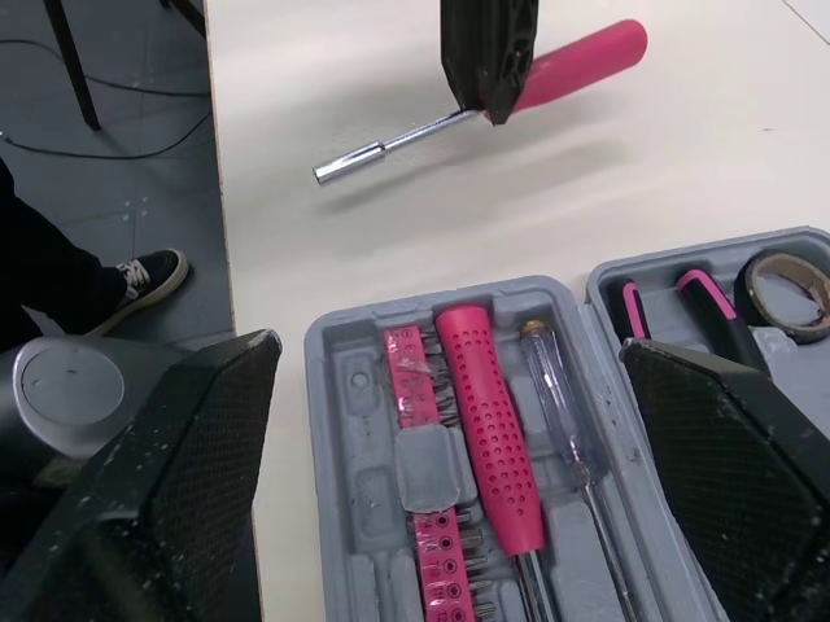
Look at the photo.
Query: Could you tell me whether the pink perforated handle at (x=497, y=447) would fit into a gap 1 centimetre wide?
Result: no
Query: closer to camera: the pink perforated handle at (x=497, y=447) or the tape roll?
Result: pink perforated handle
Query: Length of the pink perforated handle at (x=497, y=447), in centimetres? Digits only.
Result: 10.0
